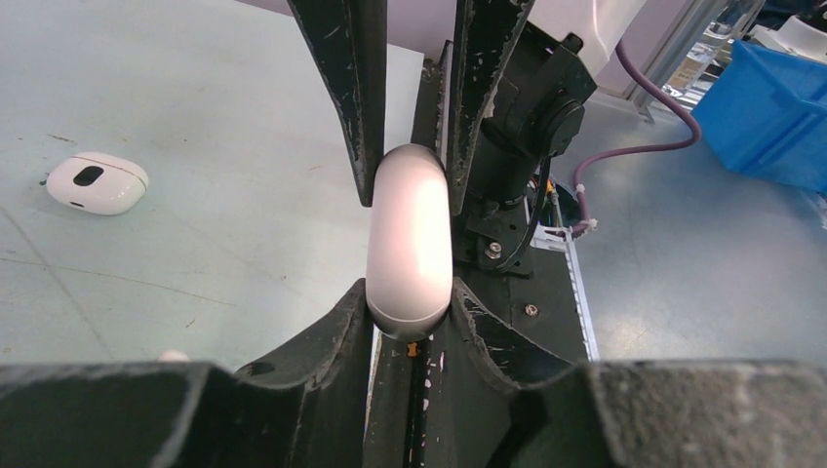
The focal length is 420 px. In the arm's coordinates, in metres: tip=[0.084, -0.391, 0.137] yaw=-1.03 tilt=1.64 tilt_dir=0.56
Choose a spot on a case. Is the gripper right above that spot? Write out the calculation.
Case: pixel (409, 240)
Where the gripper would land: (409, 284)
Gap right in the picture ≈ -0.008 m
Gap up in the picture ≈ -0.011 m, ignoring height (the point only appears above the landing spot because of the viewpoint)
Picture right, in the arm's axes = (cos(yaw), sin(yaw)) = (cos(-1.03), sin(-1.03)) = (0.515, -0.857)
Picture up, in the arm's axes = (-sin(yaw), cos(yaw)) = (0.857, 0.515)
Move = gap right × picture right + gap up × picture up = -0.008 × (0.515, -0.857) + (-0.011) × (0.857, 0.515) = (-0.014, 0.001) m
Target = tip + move = (0.084, -0.391) + (-0.014, 0.001) = (0.070, -0.390) m
Length of the move = √((-0.014)² + 0.001²) = 0.014 m
Lined up (within 0.02 m)? 0.014 < 0.02, so yes
